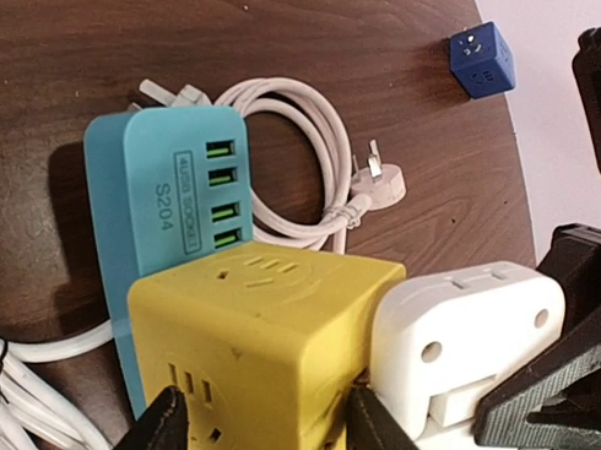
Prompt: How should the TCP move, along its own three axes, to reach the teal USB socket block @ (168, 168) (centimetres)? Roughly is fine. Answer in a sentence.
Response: Using the gripper's own axes, the move from the fingertips to the teal USB socket block @ (168, 168) is 3 cm to the left, 4 cm up and 5 cm forward.

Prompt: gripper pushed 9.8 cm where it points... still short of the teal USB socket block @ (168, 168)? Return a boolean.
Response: false

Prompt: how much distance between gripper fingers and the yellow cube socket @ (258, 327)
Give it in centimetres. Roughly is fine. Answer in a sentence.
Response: Measured from the fingertips, the yellow cube socket @ (258, 327) is 3 cm away.

